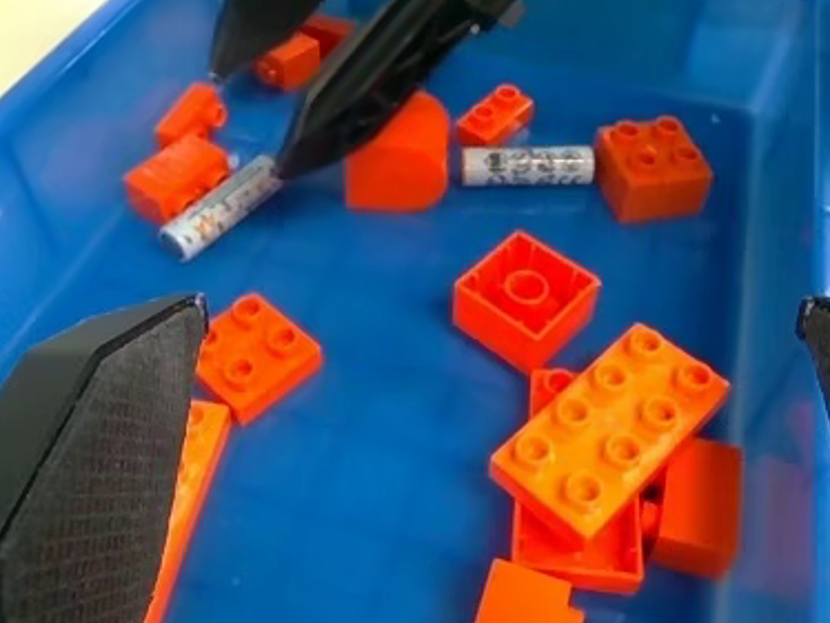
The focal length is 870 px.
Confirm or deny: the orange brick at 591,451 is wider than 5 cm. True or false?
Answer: False
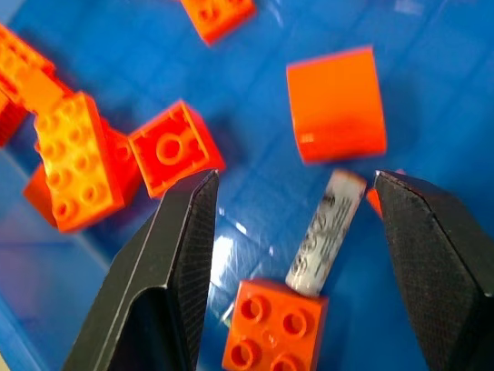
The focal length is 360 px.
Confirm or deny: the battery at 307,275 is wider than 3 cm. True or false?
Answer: False
